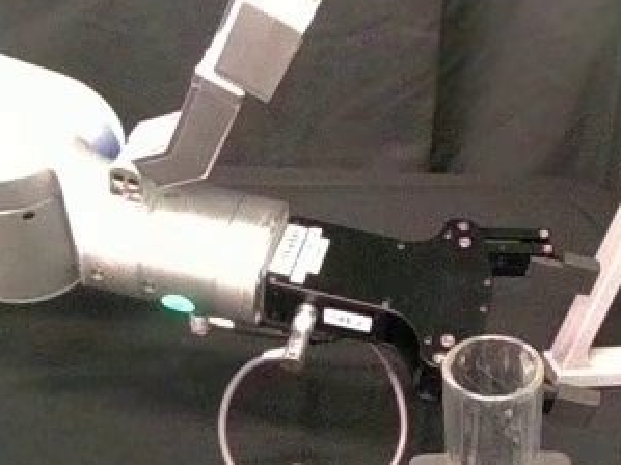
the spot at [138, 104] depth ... 0.820 m
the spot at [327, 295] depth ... 0.352 m
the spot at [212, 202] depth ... 0.365 m
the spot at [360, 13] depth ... 0.771 m
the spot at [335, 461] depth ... 0.429 m
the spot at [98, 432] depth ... 0.447 m
